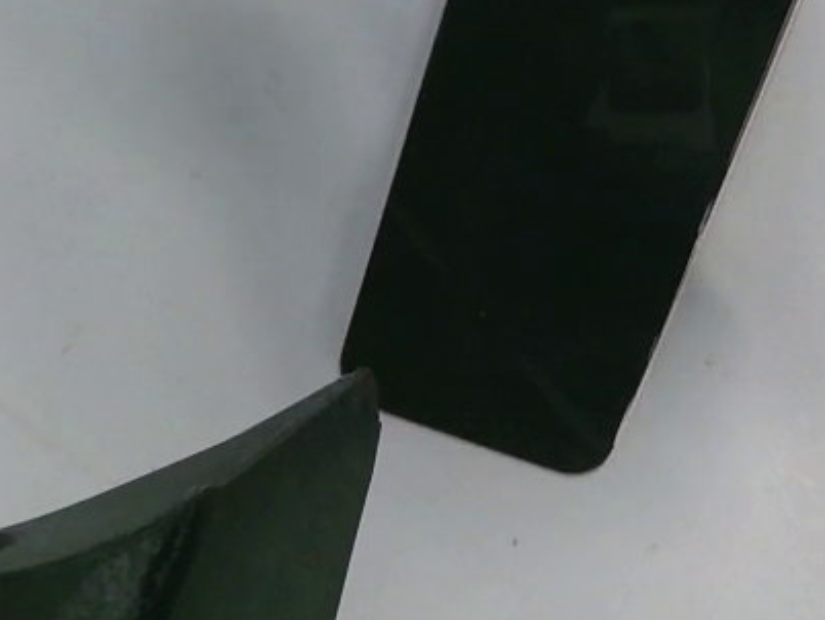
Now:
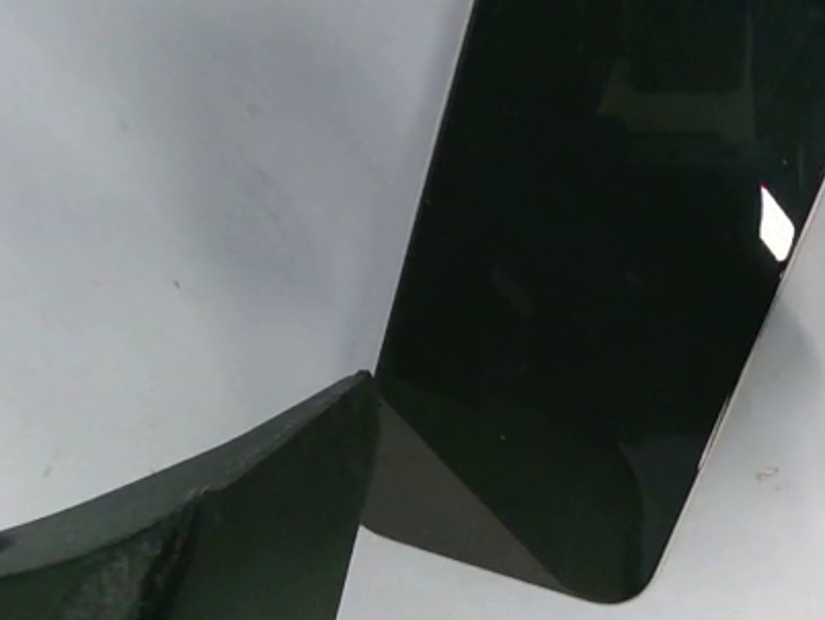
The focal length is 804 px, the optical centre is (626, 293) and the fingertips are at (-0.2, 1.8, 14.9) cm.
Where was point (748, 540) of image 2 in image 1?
[695, 421]
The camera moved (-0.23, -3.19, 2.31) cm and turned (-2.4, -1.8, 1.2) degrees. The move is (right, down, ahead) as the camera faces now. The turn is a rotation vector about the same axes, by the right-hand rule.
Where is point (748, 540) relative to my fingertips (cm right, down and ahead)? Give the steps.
Match in image 1: (695, 421)
Lens distortion: small
Without the rotation = (695, 421) rotated by (2.4, 1.8, -1.2) degrees = (722, 385)
Parallax in y = 385 - 540 = -155 px
Pixels from centre = 385 - 293 = 92 px
Depth = (focal length · move down - pixels from centre · move ahead) / parallax = (804 · (-3.19) - 92 · 2.31) / (-155) = (-2564.76 - 212.52) / (-155) = -2777.28 / (-155) = 17.9 cm
Right of the camera = (x - centre x) · depth / focal length = (748 - 626) · 17.9 / 804 = 2.7 cm
Down from the camera = (y - centre y) · depth / focal length = (540 - 293) · 17.9 / 804 = 5.5 cm
Offset = (right, down, depth) - fingertips = (2.7, 5.5, 17.9) - (-0.2, 1.8, 14.9) = (2.9, 3.7, 3.0) cm
Would the fingertips close on that exact spot? no
